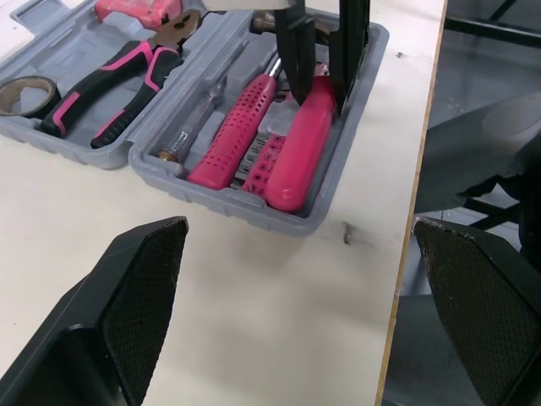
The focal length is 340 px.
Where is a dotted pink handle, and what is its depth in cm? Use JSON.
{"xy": [232, 128], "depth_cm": 21.2}
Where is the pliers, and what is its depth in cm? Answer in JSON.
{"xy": [118, 80], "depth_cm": 24.5}
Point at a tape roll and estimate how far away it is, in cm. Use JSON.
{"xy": [21, 94], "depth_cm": 23.6}
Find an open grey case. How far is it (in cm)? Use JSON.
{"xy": [221, 205], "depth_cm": 18.6}
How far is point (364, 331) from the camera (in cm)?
16.7
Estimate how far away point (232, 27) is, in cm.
27.0
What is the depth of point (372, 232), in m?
0.196
